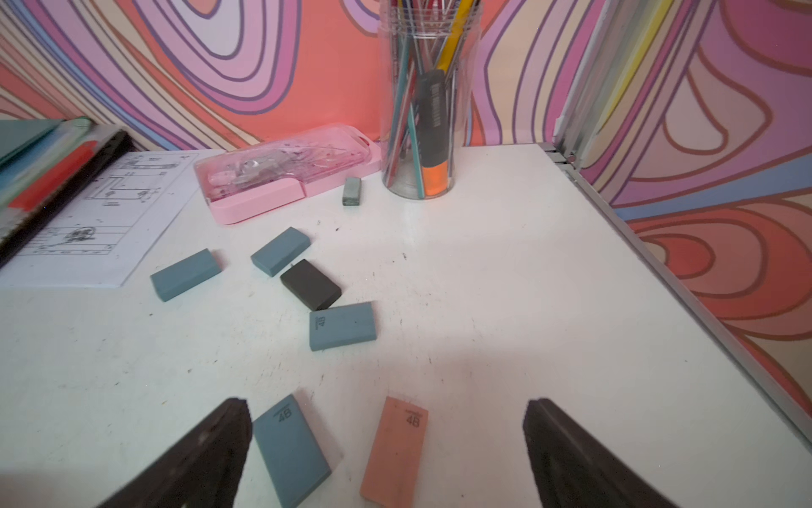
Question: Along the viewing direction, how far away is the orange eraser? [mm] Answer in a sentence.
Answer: It's about 154 millimetres away.

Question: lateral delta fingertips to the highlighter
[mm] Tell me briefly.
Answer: Probably 31 millimetres right.

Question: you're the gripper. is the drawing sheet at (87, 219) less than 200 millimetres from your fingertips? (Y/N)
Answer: N

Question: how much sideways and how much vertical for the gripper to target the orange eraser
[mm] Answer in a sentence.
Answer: Shift it 1 millimetre left and 71 millimetres down.

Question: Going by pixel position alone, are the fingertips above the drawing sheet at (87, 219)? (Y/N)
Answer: N.

